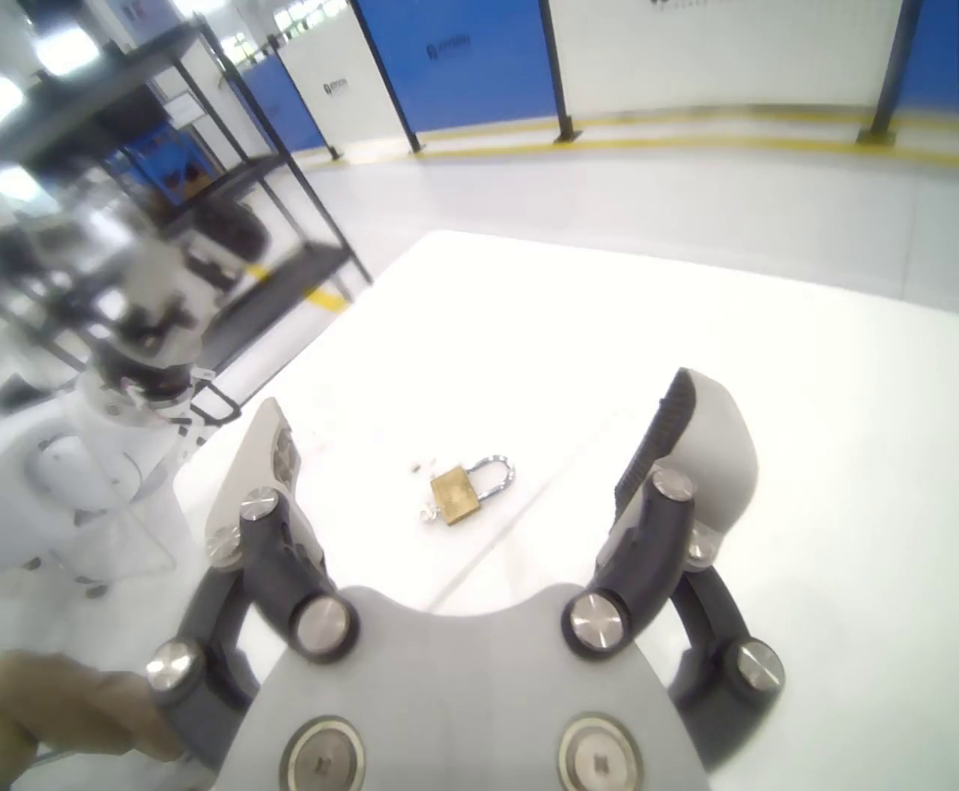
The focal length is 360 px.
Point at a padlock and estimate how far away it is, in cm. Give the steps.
Position in the image: (454, 493)
Endpoints: (422, 513), (510, 463)
Size in the image = √((510 - 422)² + (513 - 463)²) = 101 px
Physical size ≈ 9.3 cm
Distance = focal length · physical size / size in the image = 360 · 9.3 / 101 = 33.1 cm
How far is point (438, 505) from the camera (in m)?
0.324
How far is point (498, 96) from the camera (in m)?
2.211
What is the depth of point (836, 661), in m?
0.183
